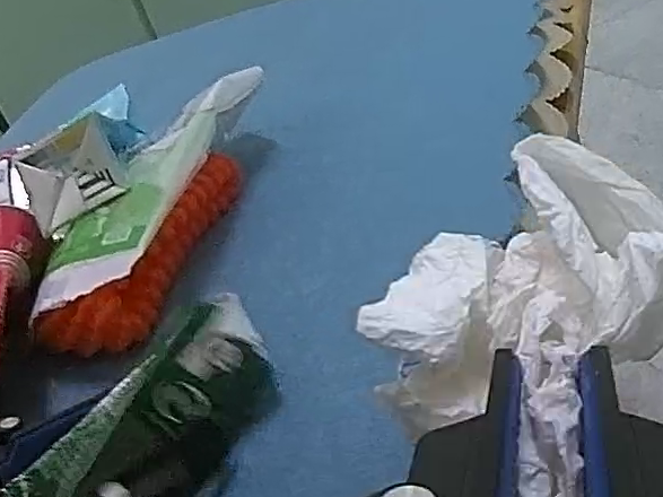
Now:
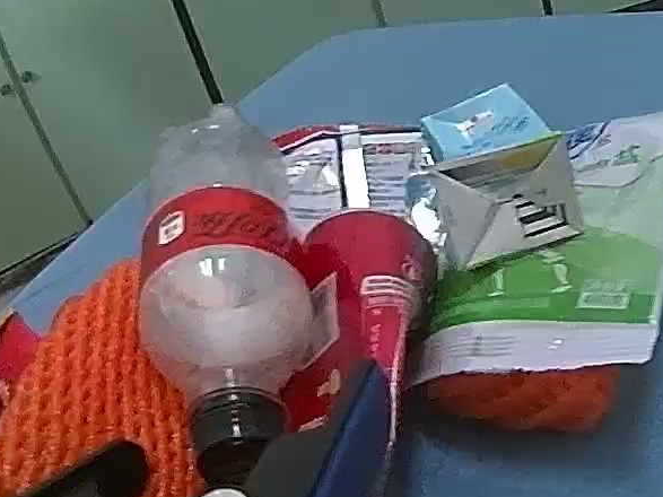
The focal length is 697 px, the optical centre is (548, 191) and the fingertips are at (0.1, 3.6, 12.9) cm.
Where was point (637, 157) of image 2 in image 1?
[188, 121]
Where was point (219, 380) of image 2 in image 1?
out of view
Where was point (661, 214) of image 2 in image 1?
[177, 162]
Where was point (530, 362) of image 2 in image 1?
[72, 293]
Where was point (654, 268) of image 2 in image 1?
[155, 205]
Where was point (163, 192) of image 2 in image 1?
out of view
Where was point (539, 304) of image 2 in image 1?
[83, 249]
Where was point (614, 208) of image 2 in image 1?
[157, 165]
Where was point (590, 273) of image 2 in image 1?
[118, 218]
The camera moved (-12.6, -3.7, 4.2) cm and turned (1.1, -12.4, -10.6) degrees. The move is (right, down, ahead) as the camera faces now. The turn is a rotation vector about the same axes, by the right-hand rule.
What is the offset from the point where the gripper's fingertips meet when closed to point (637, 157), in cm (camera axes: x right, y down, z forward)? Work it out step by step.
In image 1: (188, 121)
Lens distortion: too large to triangulate
Depth ≈ 27.6 cm
Right of the camera = (x - centre x) × depth / focal length = (637 - 548) × 27.6 / 697 = 3.5 cm
Down from the camera = (y - centre y) × depth / focal length = (157 - 191) × 27.6 / 697 = -1.3 cm
From the fingertips = (right, down, depth) - fingertips = (3.5, -1.3, 27.6) - (0.1, 3.6, 12.9) = (3.4, -4.9, 14.7) cm
Between the fingers? no
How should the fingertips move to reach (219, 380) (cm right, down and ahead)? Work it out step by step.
In image 1: out of view, so can't triangulate
Depth ≈ 17.9 cm
Right of the camera ≈ -9.4 cm
Down from the camera ≈ 5.4 cm
From the fingertips = (right, down, depth) - fingertips = (-9.4, 5.4, 17.9) - (0.1, 3.6, 12.9) = (-9.5, 1.8, 5.0) cm
Between the fingers? no
